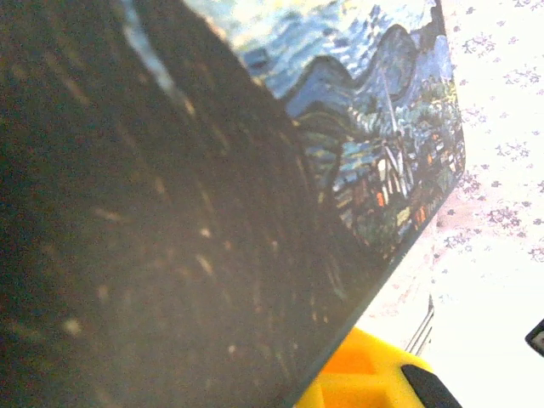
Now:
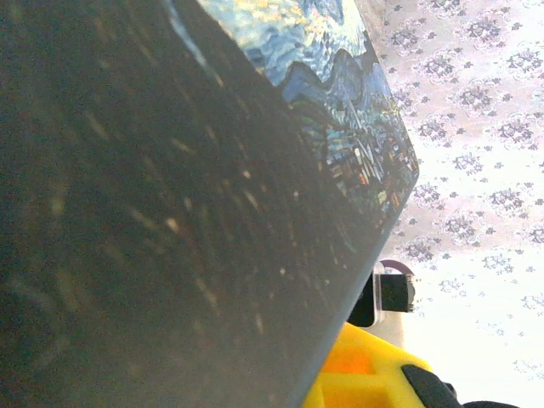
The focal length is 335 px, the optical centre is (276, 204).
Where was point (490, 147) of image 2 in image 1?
out of view
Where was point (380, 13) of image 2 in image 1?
out of view
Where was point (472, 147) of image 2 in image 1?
out of view
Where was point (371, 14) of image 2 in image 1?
out of view
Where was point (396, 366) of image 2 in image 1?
on the gripper
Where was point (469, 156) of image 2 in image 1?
out of view
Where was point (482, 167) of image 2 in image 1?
out of view
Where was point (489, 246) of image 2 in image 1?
out of view
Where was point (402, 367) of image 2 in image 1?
on the gripper
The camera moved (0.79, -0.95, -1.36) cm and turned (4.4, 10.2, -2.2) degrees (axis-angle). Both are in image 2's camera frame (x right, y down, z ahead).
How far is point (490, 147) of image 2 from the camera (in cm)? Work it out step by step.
Same point in image 1: out of view, so can't triangulate
Estimated depth ≈ 58.3 cm
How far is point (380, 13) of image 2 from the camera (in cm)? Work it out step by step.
Same point in image 1: out of view, so can't triangulate
Estimated depth ≈ 55.9 cm
